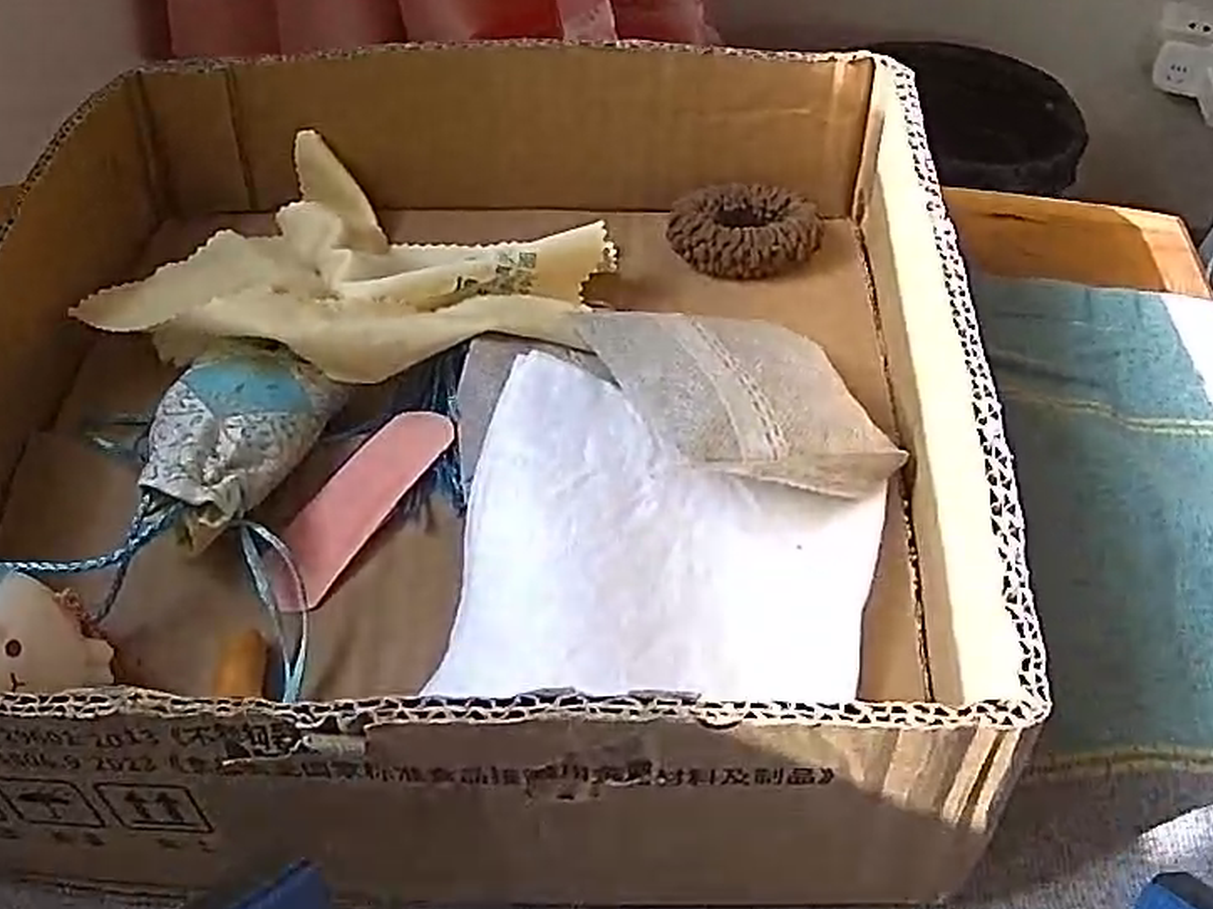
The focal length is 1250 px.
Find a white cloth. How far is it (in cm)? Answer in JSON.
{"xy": [676, 543], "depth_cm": 28.3}
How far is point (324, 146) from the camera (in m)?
0.367
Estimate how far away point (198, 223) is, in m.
0.381
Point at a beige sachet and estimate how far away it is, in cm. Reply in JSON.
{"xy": [759, 410], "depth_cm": 29.2}
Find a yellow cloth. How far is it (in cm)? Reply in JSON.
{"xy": [340, 285], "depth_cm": 32.0}
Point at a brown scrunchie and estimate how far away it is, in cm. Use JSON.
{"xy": [746, 221], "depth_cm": 38.4}
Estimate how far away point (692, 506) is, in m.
0.287
